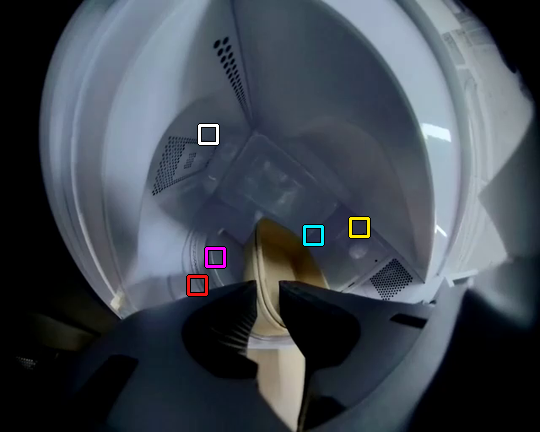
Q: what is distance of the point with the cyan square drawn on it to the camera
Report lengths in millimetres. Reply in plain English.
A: It's 361 mm away.
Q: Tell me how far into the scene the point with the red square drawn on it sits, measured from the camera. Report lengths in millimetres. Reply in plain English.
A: 125 mm or so.
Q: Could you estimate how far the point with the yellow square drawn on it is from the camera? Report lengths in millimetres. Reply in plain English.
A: It's 257 mm away.
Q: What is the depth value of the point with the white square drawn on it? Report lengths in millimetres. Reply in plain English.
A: Close to 128 mm.
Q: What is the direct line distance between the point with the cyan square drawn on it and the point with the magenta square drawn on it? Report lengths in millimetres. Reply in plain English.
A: I'd say 280 mm.
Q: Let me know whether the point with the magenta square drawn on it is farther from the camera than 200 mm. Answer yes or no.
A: no
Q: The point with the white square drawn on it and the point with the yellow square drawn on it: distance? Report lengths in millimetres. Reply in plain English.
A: Best guess: 330 mm.
